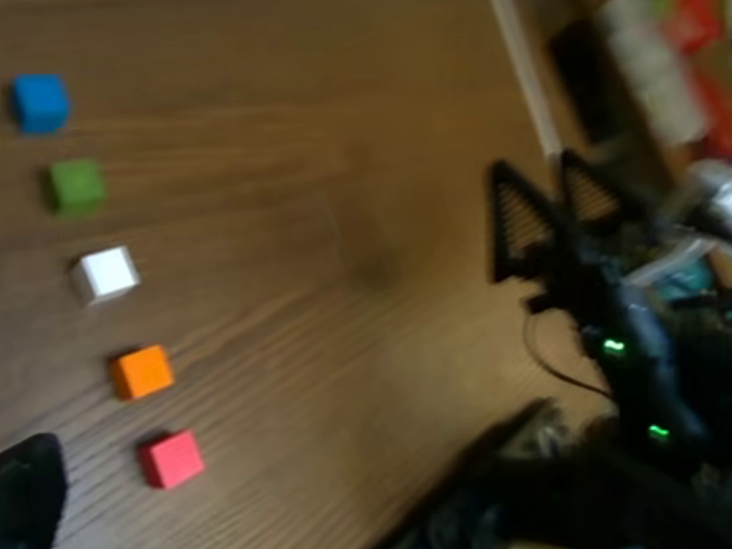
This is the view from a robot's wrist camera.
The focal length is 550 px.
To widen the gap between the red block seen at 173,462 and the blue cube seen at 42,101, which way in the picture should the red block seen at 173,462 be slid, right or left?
right
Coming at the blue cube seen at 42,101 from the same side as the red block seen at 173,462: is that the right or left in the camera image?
right
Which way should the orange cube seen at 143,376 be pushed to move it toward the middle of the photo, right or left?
right
